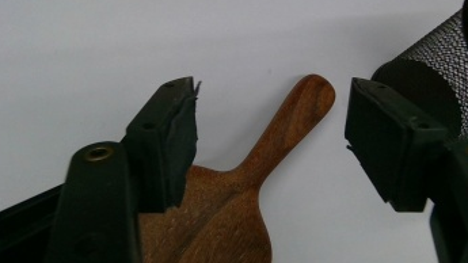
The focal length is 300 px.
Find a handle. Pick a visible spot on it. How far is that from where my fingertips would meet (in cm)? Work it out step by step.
Where the fingertips would meet: at (279, 105), depth ≈ 11.2 cm
Handle: at (307, 105), depth ≈ 20.0 cm
Ahead = object depth − fingertip depth = 20.0 − 11.2 = 8.8 cm
Right of the fingertips ≈ 2.6 cm
Down from the fingertips ≈ 0.1 cm
Straight-line distance = √(ahead² + right² + down²) = √(8.8² + 2.6² + 0.1²) = 9.2 cm
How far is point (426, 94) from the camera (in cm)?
18.4
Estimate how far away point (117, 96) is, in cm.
19.9
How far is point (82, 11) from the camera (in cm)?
21.6
